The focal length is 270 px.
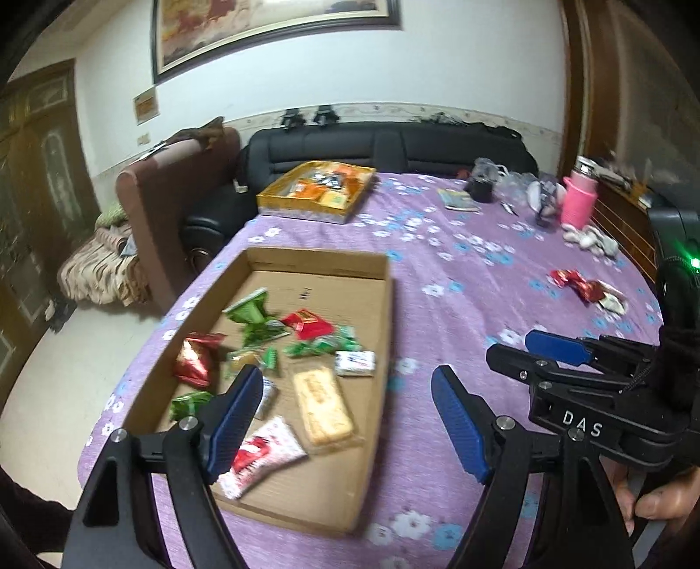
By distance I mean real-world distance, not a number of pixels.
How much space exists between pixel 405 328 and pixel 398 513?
186mm

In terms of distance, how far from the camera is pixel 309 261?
1.154 ft

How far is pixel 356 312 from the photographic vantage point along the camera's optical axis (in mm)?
302

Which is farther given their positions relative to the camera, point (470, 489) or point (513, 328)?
point (513, 328)

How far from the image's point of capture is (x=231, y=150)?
1.434m

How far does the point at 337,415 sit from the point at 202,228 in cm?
126.4

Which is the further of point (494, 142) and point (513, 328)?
point (494, 142)

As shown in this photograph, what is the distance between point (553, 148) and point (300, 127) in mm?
1770

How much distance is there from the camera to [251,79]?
4.259 ft

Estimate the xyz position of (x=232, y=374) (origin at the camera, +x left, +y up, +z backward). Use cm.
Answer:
(11.1, -7.6, -23.7)

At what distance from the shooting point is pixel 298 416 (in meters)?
0.205

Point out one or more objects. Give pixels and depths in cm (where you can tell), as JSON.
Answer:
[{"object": "black cup", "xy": [479, 188], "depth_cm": 55.3}, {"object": "pink basket", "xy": [578, 206]}, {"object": "long biscuit pack", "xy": [322, 405], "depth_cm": 20.3}, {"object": "shallow cardboard tray", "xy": [385, 307], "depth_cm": 27.5}, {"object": "yellow tray", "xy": [306, 204], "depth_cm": 47.2}]

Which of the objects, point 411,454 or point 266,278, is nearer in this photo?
point 411,454

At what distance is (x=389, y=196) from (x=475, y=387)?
1.537ft

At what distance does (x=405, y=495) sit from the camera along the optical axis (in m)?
0.153

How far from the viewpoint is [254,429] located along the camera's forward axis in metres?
0.194

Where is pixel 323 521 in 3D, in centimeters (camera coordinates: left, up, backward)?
(1.6, -15.7, -13.8)

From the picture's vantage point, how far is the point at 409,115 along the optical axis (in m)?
1.394
